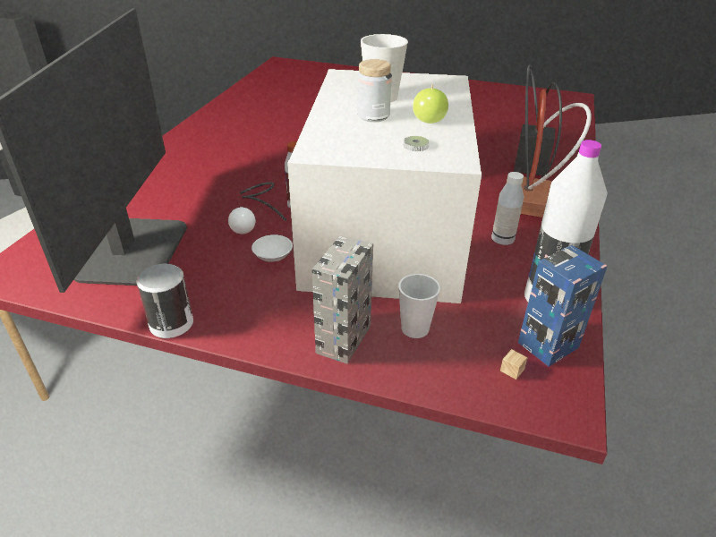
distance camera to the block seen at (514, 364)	90.3 centimeters.
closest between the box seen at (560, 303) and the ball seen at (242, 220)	The box.
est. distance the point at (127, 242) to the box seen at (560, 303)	83.3 centimeters.
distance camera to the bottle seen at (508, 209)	116.1 centimeters.
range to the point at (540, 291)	89.4 centimeters.
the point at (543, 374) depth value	92.5 centimeters.
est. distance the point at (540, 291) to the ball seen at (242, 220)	62.0 centimeters.
